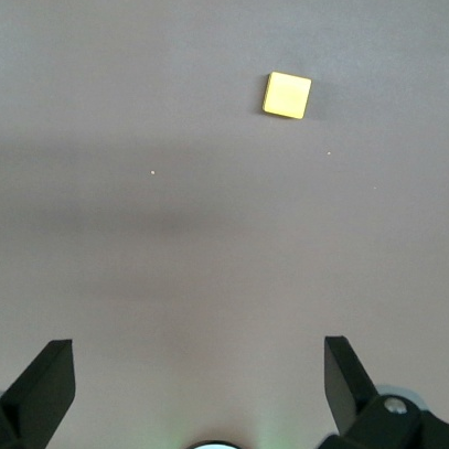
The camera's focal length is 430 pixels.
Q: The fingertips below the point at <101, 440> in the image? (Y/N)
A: N.
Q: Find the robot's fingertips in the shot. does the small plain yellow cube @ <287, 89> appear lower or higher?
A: Higher.
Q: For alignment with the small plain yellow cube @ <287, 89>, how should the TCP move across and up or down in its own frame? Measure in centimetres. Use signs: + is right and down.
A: +8.9, -14.1
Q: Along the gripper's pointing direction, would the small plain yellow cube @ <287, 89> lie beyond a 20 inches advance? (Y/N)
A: N.
